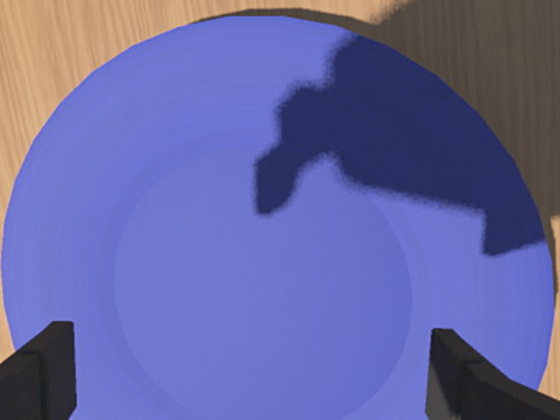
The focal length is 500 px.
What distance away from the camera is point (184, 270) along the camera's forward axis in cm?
24.5

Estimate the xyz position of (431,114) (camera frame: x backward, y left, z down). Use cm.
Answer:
(-20.4, -6.1, -3.8)

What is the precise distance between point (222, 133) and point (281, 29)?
0.053m

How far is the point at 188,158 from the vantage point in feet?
0.768

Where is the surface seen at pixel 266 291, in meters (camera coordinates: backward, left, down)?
(-0.241, 0.007, 0.039)

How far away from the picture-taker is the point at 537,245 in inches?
8.07

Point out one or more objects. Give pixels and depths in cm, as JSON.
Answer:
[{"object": "plate", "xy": [272, 230], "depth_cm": 23.5}]

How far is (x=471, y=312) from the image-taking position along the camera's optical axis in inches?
8.68

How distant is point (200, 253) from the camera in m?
0.242

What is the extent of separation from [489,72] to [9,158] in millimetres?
233

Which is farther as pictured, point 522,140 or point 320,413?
point 320,413

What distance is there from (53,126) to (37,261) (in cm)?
6.9

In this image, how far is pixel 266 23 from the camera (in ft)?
0.670

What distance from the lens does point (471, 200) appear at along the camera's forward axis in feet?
0.687

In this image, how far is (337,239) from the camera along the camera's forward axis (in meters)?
0.231

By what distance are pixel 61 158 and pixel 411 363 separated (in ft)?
0.625

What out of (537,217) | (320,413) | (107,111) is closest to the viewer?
(537,217)

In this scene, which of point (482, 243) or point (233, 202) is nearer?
point (482, 243)
